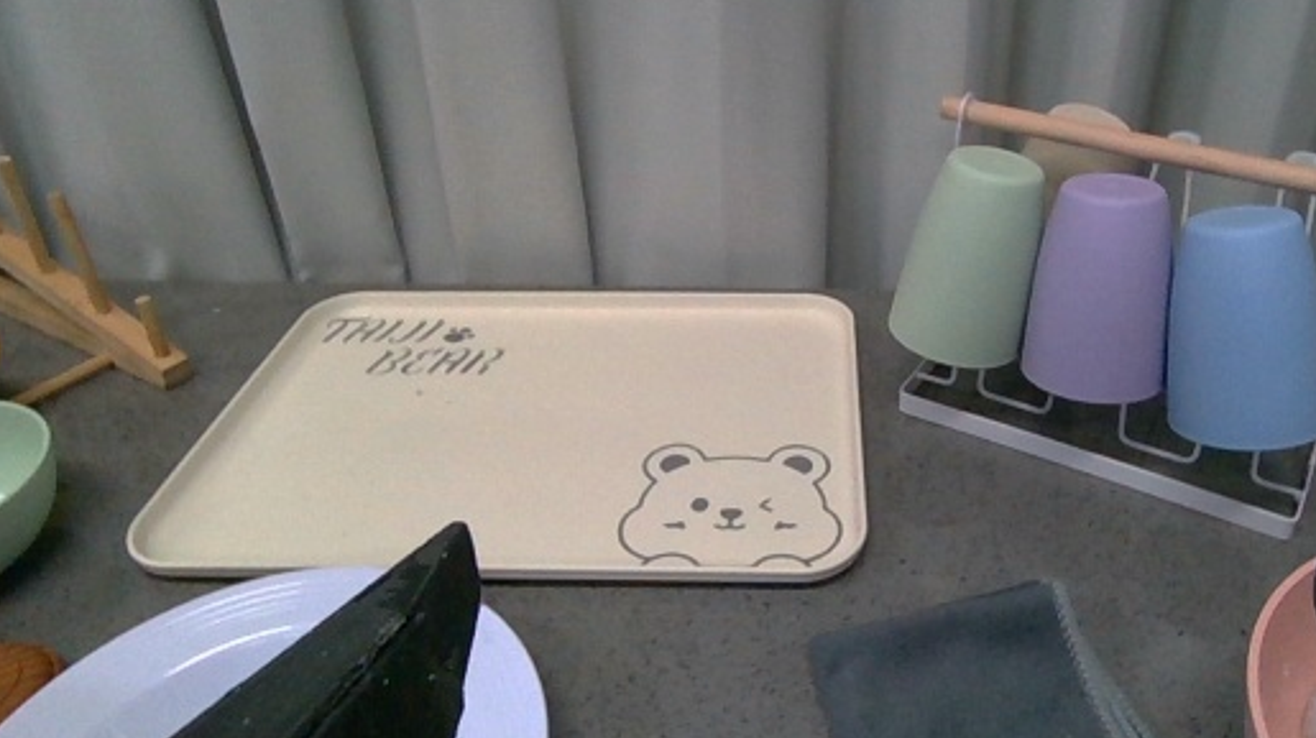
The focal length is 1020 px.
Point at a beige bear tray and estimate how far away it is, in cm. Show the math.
Location: (614, 435)
Edges: (206, 431), (861, 439)
Span in pixels = √((861 - 206)² + (439 - 431)²) = 655 px
Physical span ≈ 38.8 cm
Depth = focal length × physical span / span in pixels = 1020 × 38.8 / 655 = 60.4 cm
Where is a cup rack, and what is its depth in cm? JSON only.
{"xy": [1125, 448], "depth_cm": 58.5}
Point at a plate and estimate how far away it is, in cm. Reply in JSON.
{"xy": [146, 680], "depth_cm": 41.8}
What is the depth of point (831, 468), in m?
0.577
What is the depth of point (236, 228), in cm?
75.4
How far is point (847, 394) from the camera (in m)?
0.641
